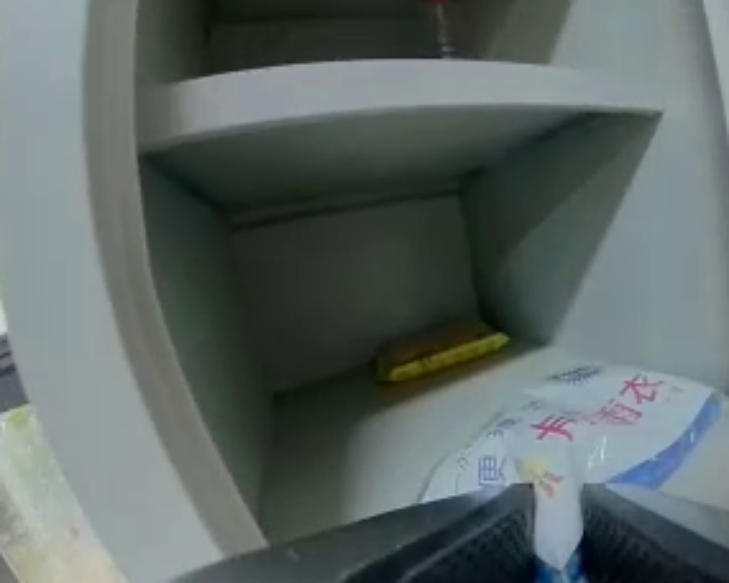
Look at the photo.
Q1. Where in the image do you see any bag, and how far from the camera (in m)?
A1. (576,435), 0.099 m

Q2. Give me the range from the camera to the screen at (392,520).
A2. screen not visible

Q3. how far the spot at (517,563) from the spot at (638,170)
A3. 0.245 m

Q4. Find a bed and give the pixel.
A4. not visible

